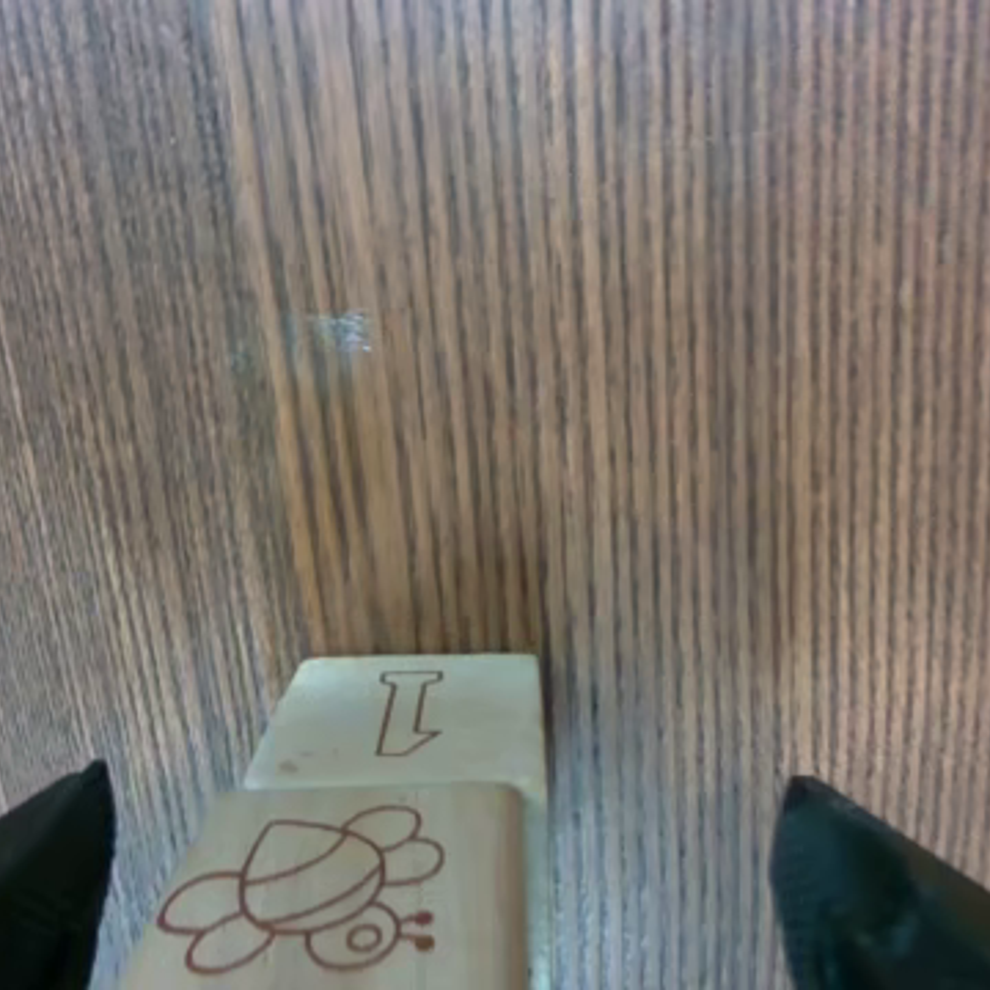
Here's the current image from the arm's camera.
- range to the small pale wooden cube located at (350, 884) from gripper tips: 24 mm
